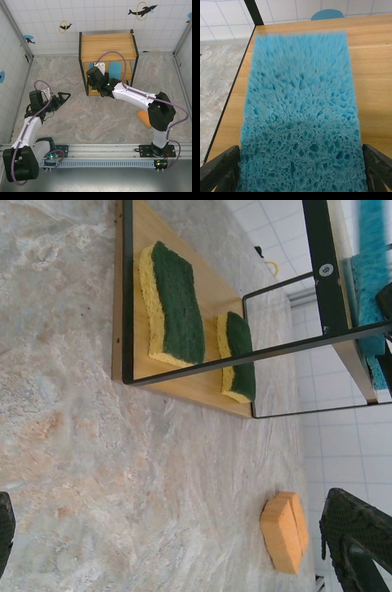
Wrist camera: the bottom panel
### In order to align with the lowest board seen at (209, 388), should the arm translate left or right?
Right.

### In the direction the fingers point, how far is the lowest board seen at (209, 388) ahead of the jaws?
Something like 28.1 centimetres.

